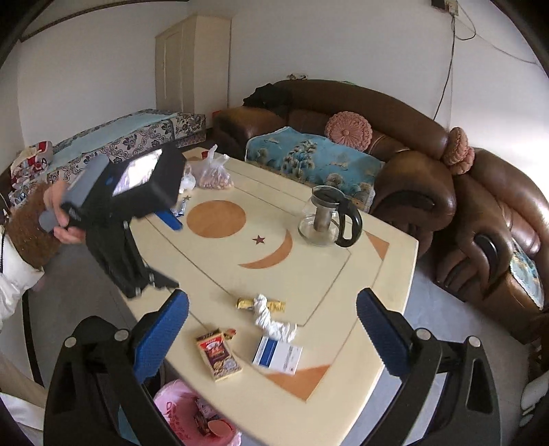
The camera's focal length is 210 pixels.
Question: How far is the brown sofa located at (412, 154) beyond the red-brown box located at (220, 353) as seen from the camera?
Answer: The brown sofa located at (412, 154) is 75.6 cm farther back.

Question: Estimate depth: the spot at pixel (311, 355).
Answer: Somewhere near 37.7 cm.

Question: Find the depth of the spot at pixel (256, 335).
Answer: It's roughly 40.8 cm from the lens.

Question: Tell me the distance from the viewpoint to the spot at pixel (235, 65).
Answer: Roughly 211.3 cm.

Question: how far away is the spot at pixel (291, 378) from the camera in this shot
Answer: Roughly 34.0 cm from the viewpoint.

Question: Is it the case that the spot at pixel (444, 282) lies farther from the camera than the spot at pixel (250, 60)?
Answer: no

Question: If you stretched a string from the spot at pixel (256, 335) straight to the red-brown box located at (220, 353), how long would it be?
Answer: Just about 9.1 cm.

